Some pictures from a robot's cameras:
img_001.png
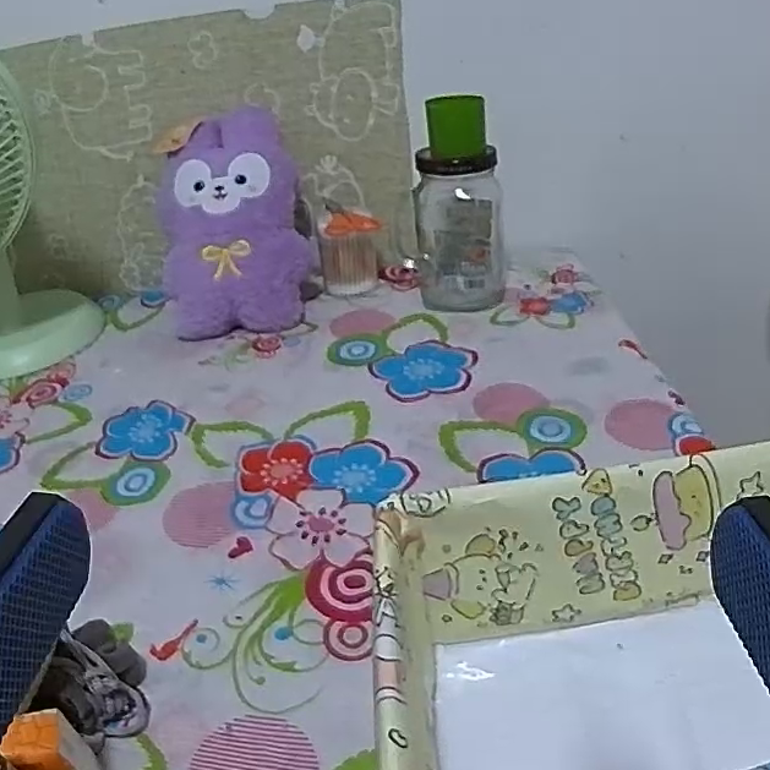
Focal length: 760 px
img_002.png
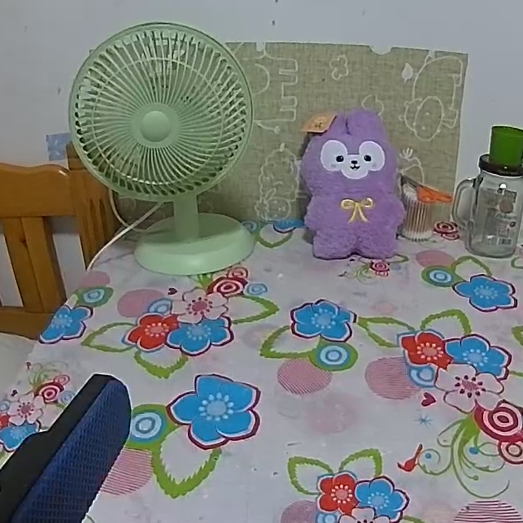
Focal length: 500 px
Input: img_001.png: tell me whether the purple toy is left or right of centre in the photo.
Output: Left
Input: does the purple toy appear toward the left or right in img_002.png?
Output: Right
